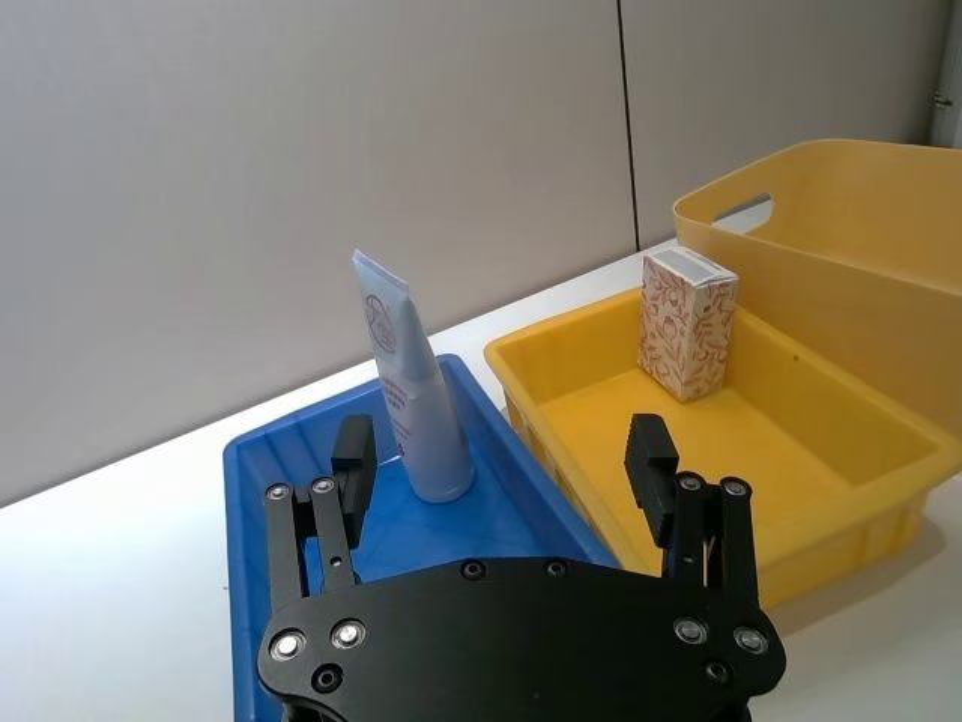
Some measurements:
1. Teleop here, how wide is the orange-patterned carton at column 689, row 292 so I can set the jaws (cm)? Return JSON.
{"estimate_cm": 6.0}
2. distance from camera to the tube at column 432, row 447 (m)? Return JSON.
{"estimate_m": 0.338}
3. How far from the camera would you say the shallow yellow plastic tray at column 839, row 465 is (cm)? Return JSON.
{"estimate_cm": 34.4}
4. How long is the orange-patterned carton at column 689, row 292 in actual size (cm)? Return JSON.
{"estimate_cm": 9.9}
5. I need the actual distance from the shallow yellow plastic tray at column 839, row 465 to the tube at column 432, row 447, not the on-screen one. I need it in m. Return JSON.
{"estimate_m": 0.238}
